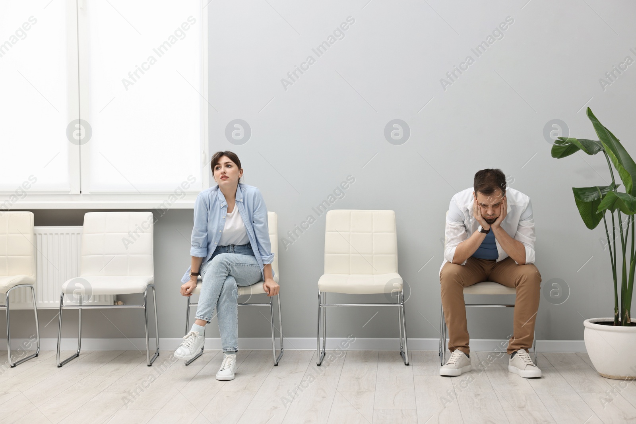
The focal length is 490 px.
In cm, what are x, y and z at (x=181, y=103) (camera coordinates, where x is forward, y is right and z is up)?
(311, -87, 69)

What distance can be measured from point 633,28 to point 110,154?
326 cm

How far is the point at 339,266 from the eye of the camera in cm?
288

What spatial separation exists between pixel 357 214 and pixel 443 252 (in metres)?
0.57

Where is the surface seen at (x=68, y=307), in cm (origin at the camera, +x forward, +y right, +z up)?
(272, -138, -53)

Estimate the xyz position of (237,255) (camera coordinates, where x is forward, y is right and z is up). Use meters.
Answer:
(2.59, -0.42, -0.23)

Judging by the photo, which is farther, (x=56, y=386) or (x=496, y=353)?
(x=496, y=353)

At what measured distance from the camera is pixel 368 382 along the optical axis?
238 cm

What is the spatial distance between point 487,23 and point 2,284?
124 inches

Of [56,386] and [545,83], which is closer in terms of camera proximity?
[56,386]

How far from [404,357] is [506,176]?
1.23 meters

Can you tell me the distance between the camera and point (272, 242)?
2898mm

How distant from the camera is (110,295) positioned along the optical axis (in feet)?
9.67

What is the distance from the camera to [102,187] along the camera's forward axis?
123 inches

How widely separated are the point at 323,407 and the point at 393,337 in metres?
1.05

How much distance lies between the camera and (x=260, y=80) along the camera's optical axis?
119 inches

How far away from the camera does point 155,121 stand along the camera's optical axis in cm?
313

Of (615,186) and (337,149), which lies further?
(337,149)

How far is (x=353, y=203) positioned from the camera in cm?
303

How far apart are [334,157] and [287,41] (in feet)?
2.53

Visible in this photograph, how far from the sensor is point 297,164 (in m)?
3.03
